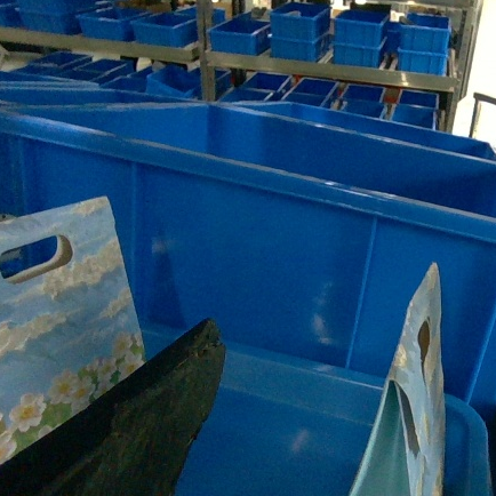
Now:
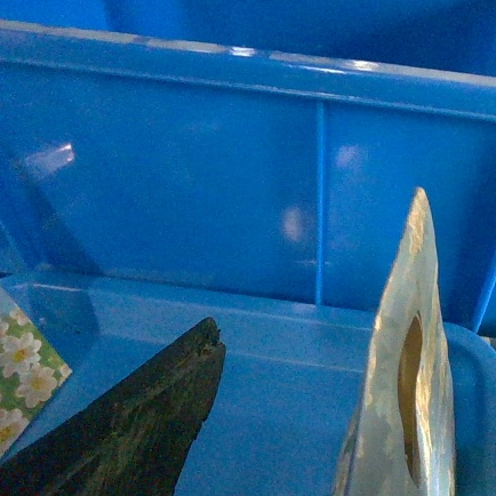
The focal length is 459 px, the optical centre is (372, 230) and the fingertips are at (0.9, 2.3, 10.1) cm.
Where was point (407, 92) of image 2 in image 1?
[429, 216]
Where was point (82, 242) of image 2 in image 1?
[180, 302]
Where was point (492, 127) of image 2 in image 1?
[481, 245]
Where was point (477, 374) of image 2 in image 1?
[464, 432]
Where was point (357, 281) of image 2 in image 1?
[380, 357]
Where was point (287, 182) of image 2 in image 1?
[340, 273]
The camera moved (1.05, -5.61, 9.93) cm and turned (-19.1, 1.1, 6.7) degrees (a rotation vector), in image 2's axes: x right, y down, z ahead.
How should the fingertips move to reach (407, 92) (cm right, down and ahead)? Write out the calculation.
Match in image 1: (429, 216)
Lens distortion: small
Without the rotation = (429, 216) rotated by (19.1, -1.1, -6.7) degrees = (412, 49)
Parallax in y = 49 - 92 = -43 px
Pixels from centre = 49 - 230 = -181 px
Depth = (focal length · move down - pixels from centre · move ahead) / parallax = (459 · (-5.61) - (-181) · 9.93) / (-43) = (-2574.99 - (-1797.33)) / (-43) = -777.66 / (-43) = 18.1 cm
Right of the camera = (x - centre x) · depth / focal length = (407 - 372) · 18.1 / 459 = 1.4 cm
Down from the camera = (y - centre y) · depth / focal length = (92 - 230) · 18.1 / 459 = -5.4 cm
Offset = (right, down, depth) - fingertips = (1.4, -5.4, 18.1) - (0.9, 2.3, 10.1) = (0.5, -7.7, 8.0) cm
Between the fingers? no
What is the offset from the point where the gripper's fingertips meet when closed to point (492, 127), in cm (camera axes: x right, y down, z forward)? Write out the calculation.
Match in image 1: (481, 245)
Lens distortion: small
Without the rotation = (481, 245) rotated by (19.1, -1.1, -6.7) degrees = (469, 75)
Parallax in y = 75 - 127 = -52 px
Pixels from centre = 75 - 230 = -155 px
Depth = (focal length · move down - pixels from centre · move ahead) / parallax = (459 · (-5.61) - (-155) · 9.93) / (-52) = (-2574.99 - (-1539.15)) / (-52) = -1035.84 / (-52) = 19.9 cm
Right of the camera = (x - centre x) · depth / focal length = (492 - 372) · 19.9 / 459 = 5.2 cm
Down from the camera = (y - centre y) · depth / focal length = (127 - 230) · 19.9 / 459 = -4.5 cm
Offset = (right, down, depth) - fingertips = (5.2, -4.5, 19.9) - (0.9, 2.3, 10.1) = (4.3, -6.8, 9.8) cm
Between the fingers? no
